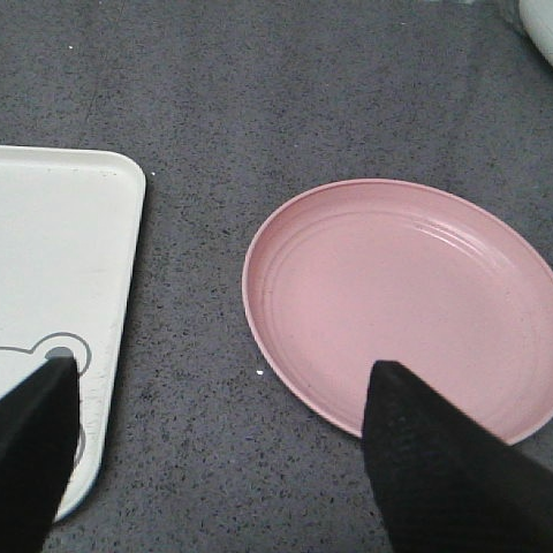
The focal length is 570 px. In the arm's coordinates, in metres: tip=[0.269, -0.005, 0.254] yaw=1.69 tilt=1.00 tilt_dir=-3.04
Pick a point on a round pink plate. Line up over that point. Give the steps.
Round pink plate: at (411, 300)
Spot straight below the gripper: below the picture
Gap right in the picture ≈ 0.127 m
Gap up in the picture ≈ 0.149 m
Picture right, in the arm's axes = (cos(yaw), sin(yaw)) = (cos(1.69), sin(1.69)) = (-0.119, 0.993)
Picture up, in the arm's axes = (-sin(yaw), cos(yaw)) = (-0.993, -0.119)
Move = gap right × picture right + gap up × picture up = 0.127 × (-0.119, 0.993) + 0.149 × (-0.993, -0.119) = (-0.163, 0.108) m
New position = tip + move = (0.269, -0.005) + (-0.163, 0.108) = (0.106, 0.103) m
Length of the move = √((-0.163)² + 0.108²) = 0.196 m
Lined up before moving (within 0.02 m)? 0.196 ≥ 0.02, so no
